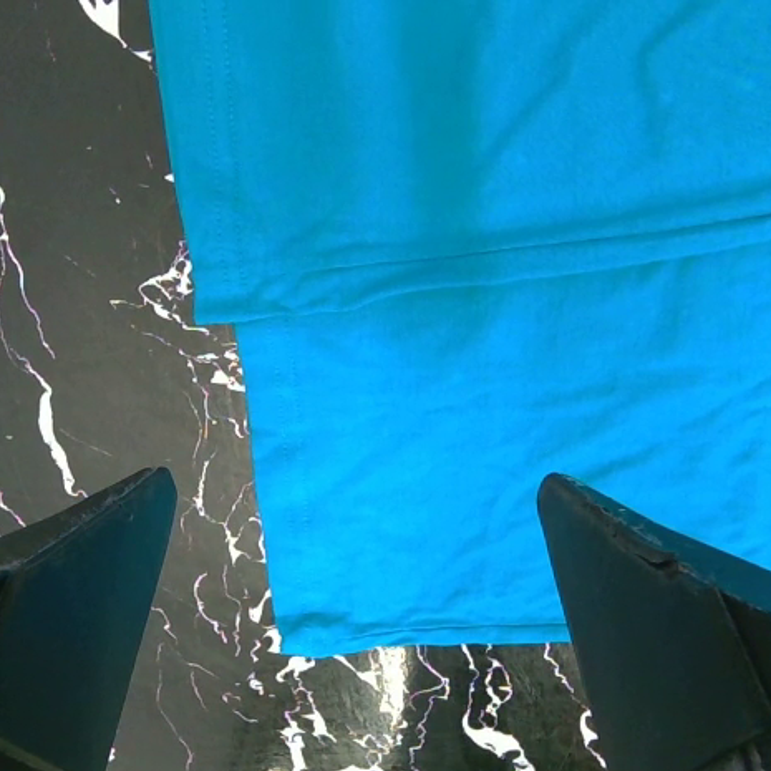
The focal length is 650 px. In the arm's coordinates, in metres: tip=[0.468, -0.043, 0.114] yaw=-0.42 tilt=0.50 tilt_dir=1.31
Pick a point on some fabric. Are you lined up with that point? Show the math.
Fabric: pixel (511, 244)
Spot straight below the gripper: (381, 361)
Error right in the picture ≈ 0.044 m
Error up in the picture ≈ 0.045 m
Picture right, in the arm's axes = (cos(yaw), sin(yaw)) = (cos(-0.42), sin(-0.42)) = (0.913, -0.408)
Picture up, in the arm's axes = (-sin(yaw), cos(yaw)) = (0.408, 0.913)
Move = error right × picture right + error up × picture up = 0.044 × (0.913, -0.408) + 0.045 × (0.408, 0.913) = (0.059, 0.023) m
New position = tip + move = (0.468, -0.043) + (0.059, 0.023) = (0.527, -0.020) m
Distance to move = √(0.059² + 0.023²) = 0.063 m
Lined up (within 0.02 m)? 0.063 ≥ 0.02, so no
